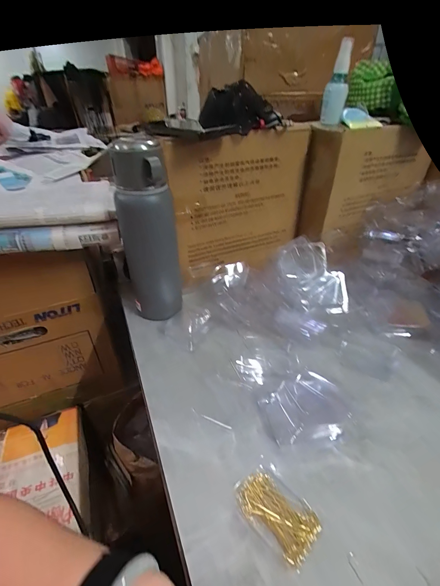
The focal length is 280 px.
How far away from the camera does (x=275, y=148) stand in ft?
1.689

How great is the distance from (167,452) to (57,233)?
34.3 cm

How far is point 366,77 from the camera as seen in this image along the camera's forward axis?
0.544 meters

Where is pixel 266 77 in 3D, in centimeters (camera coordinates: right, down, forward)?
(11.0, -50.9, 67.0)

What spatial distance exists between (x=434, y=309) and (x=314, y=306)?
222mm

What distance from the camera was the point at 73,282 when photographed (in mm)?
550

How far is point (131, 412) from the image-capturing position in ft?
2.216

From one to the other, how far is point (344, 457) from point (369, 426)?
0.055m

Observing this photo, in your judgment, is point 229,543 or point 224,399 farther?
point 224,399

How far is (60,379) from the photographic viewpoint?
26.30 inches

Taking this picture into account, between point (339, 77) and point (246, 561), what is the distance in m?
0.676

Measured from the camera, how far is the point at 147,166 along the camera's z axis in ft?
1.194

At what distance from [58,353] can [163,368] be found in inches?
13.67

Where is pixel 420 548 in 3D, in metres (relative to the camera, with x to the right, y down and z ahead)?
(0.177, 0.225, 0.250)

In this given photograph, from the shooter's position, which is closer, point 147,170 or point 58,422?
point 147,170

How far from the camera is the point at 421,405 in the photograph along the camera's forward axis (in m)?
0.364

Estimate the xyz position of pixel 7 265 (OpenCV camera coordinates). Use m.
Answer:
(-0.362, -0.047, 0.483)

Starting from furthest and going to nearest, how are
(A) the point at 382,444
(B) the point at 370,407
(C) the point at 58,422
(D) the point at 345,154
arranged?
1. (C) the point at 58,422
2. (D) the point at 345,154
3. (B) the point at 370,407
4. (A) the point at 382,444

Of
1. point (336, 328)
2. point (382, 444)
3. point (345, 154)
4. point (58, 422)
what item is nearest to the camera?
point (382, 444)

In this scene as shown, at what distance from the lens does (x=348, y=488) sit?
287mm

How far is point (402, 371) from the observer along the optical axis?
40.5cm

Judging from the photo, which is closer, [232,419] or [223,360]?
[232,419]

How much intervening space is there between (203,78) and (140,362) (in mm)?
1069
